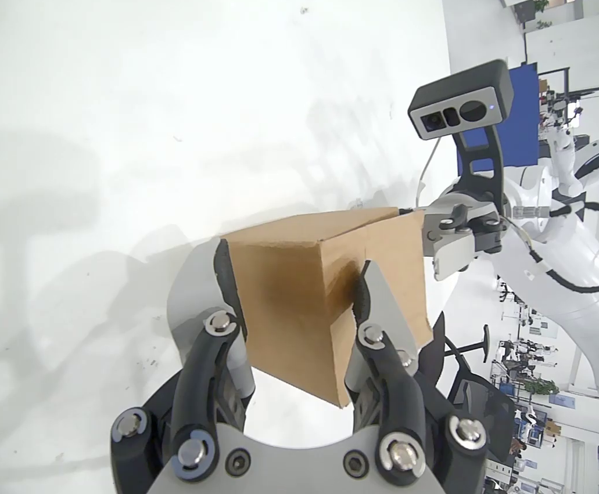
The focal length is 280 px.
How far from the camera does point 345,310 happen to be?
0.411ft

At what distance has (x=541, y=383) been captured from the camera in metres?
5.63

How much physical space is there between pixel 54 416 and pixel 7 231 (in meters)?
0.08

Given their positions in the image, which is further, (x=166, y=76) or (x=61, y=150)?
(x=166, y=76)

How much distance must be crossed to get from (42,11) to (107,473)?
204 mm

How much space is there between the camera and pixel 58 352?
10.7 cm

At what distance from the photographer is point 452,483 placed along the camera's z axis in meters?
0.06

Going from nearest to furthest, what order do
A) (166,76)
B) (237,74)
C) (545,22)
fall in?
(166,76) < (237,74) < (545,22)

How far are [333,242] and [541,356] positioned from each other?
8.16m

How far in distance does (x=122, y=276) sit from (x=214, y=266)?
56mm

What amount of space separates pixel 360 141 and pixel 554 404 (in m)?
8.01

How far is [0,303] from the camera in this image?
9.4 centimetres

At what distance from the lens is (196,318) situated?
0.09m

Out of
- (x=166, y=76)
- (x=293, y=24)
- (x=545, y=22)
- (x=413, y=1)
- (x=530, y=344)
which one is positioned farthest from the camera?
(x=530, y=344)

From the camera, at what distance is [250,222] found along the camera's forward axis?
0.19m

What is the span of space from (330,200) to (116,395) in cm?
20.7

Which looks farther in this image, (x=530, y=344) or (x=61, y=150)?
(x=530, y=344)

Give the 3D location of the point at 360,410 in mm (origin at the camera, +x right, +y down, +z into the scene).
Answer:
(20, 52, 85)

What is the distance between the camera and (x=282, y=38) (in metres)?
0.20

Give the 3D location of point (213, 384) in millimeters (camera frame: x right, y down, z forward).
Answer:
(-23, 37, 70)

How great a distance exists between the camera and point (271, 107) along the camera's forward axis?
0.20 meters

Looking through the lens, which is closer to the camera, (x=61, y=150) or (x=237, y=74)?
(x=61, y=150)

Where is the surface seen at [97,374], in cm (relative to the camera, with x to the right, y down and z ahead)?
(-9.2, 5.8, 11.7)
